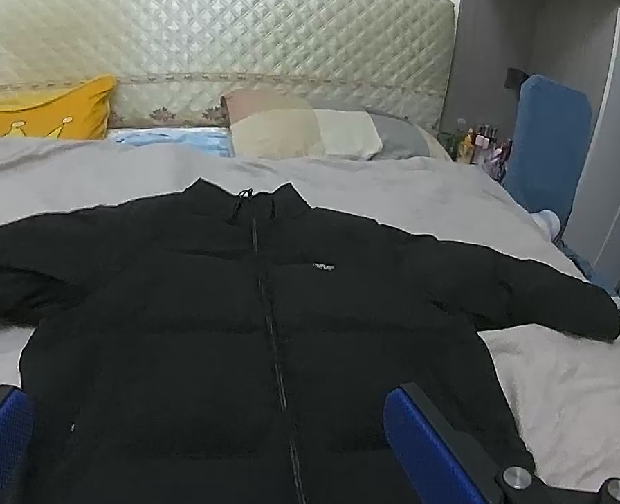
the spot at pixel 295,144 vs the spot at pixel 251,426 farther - The spot at pixel 295,144
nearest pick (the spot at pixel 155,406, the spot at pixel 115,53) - The spot at pixel 155,406
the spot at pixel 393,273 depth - 652 mm
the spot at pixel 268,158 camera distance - 1037 mm
